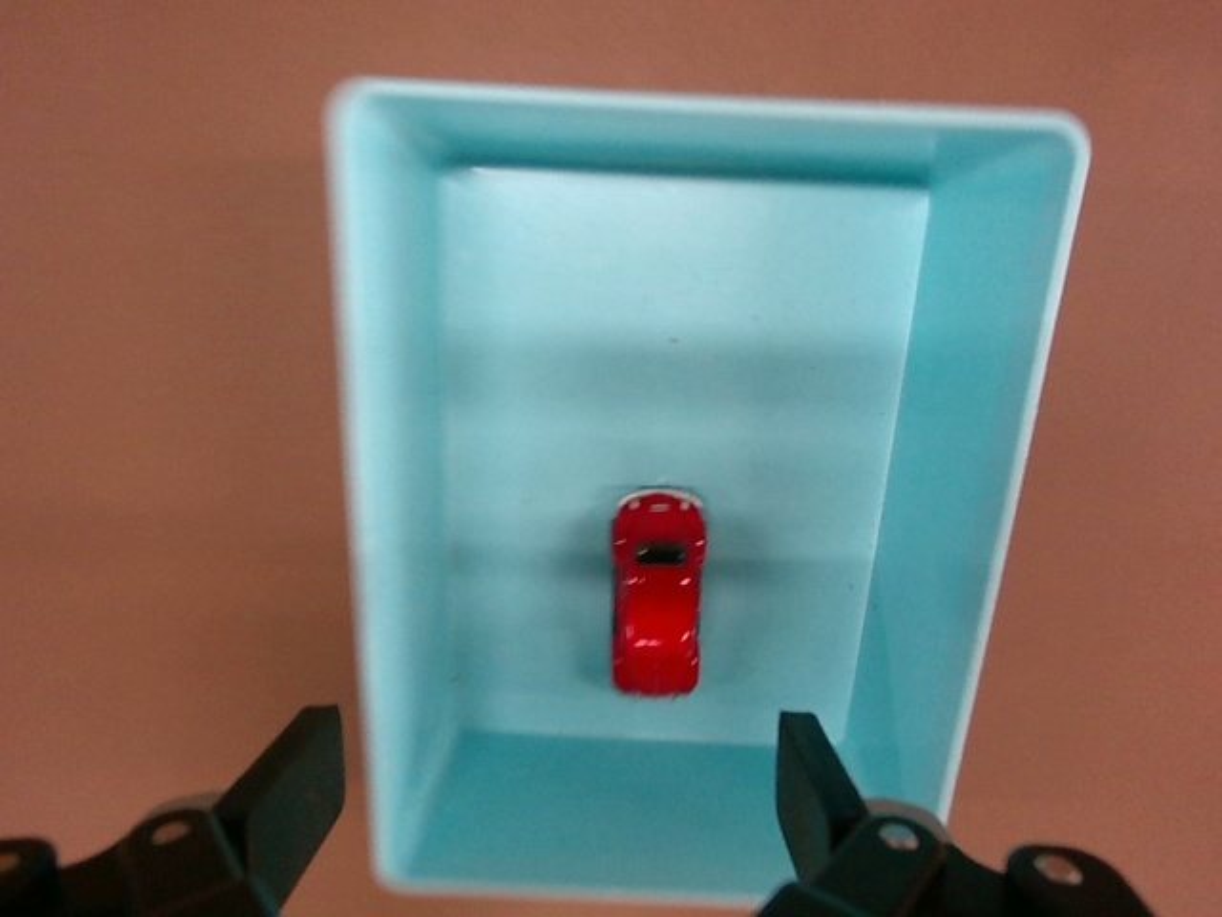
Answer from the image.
[INFO] the toy width across (millimeters): 40
[INFO] length of the toy (millimeters): 99
[INFO] the toy at pixel (657, 614) distance from the box at pixel (953, 480) (millimeters): 141
